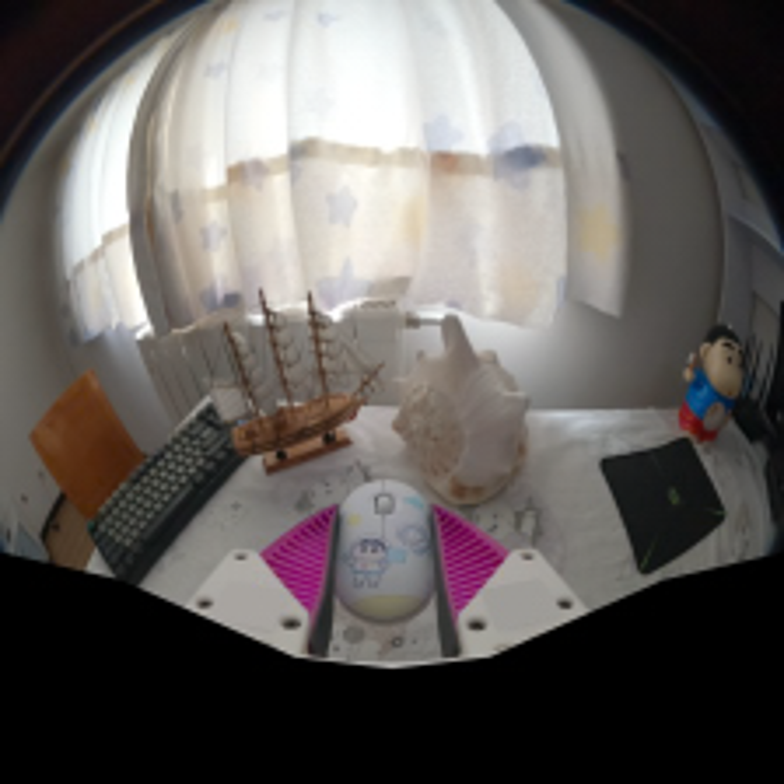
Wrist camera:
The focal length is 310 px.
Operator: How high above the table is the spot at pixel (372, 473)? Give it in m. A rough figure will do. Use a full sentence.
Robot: The spot at pixel (372, 473) is 0.00 metres above the table.
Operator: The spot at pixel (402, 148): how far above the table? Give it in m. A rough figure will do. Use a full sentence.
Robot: Measured up from the table, the spot at pixel (402, 148) is at 0.44 metres.
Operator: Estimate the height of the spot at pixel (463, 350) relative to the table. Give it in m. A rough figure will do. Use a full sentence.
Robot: Relative to the table, the height of the spot at pixel (463, 350) is 0.15 metres.
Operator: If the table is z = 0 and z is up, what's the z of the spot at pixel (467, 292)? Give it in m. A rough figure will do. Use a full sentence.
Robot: Relative to the table, the height of the spot at pixel (467, 292) is 0.15 metres.
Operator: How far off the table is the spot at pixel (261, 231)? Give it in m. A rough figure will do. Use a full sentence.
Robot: Measured up from the table, the spot at pixel (261, 231) is at 0.30 metres.
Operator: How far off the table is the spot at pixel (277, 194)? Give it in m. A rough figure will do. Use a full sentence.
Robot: The spot at pixel (277, 194) is 0.37 metres above the table.
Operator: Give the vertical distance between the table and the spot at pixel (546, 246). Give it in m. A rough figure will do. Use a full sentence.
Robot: Measured up from the table, the spot at pixel (546, 246) is at 0.26 metres.
